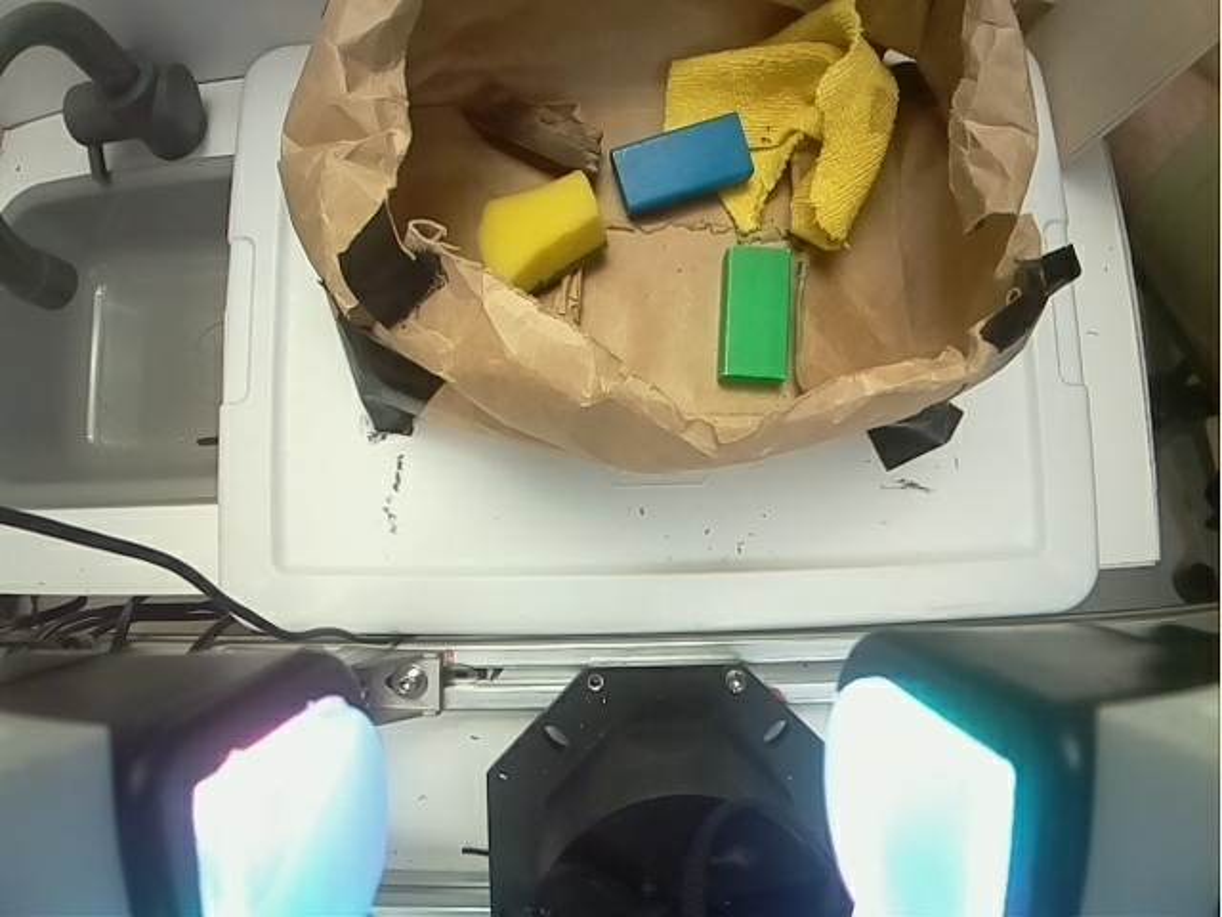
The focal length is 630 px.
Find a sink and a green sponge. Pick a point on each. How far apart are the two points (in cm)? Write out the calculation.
Sink: at (105, 346), depth ≈ 31.2 cm
Green sponge: at (760, 318), depth ≈ 28.3 cm
Difference across the image ≈ 32.9 cm
Depth difference = 31.2 − 28.3 = 2.9 cm
Total distance = √(difference across the image² + depth difference²) = √(32.9² + 2.9²) = 33.0 cm
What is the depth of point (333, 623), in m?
0.290
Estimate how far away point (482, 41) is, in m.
0.282
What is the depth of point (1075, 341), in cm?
28.8
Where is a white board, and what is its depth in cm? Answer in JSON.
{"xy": [671, 533], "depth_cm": 28.7}
